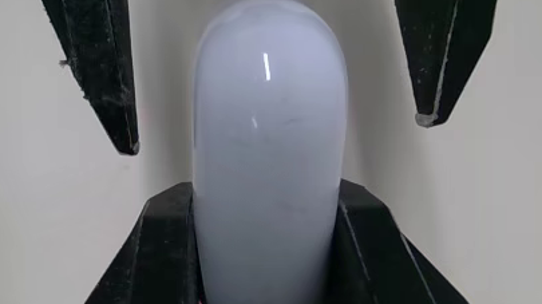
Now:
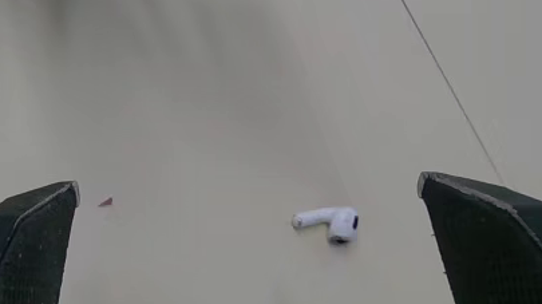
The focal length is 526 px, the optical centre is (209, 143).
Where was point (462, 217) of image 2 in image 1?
on the gripper
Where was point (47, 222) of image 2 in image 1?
on the gripper
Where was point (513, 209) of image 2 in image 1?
on the gripper
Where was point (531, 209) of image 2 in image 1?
on the gripper
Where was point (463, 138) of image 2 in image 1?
out of view
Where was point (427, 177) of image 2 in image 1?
on the gripper
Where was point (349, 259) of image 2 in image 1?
out of view
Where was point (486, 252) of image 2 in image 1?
on the gripper
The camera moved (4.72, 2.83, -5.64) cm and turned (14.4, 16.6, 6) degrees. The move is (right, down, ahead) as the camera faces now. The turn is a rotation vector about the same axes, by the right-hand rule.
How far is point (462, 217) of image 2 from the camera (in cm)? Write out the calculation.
Match in image 1: it moves with the camera, so can't triangulate
Depth ≈ 8.6 cm
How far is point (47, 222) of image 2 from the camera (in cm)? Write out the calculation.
Match in image 1: it moves with the camera, so can't triangulate
Depth ≈ 8.6 cm
